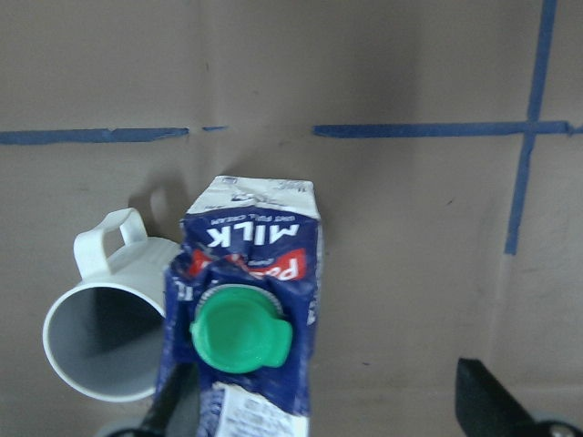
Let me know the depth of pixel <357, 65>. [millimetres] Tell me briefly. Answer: Pixel <357, 65> has a depth from the camera of 299 mm.
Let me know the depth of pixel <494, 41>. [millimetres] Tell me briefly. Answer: Pixel <494, 41> has a depth from the camera of 297 mm.
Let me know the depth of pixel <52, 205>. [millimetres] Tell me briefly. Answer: Pixel <52, 205> has a depth from the camera of 322 mm.
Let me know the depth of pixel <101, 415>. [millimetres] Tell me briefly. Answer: Pixel <101, 415> has a depth from the camera of 383 mm.
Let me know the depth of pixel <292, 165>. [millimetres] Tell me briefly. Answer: Pixel <292, 165> has a depth from the camera of 319 mm.
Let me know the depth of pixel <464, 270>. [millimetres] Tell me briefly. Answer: Pixel <464, 270> has a depth from the camera of 351 mm.
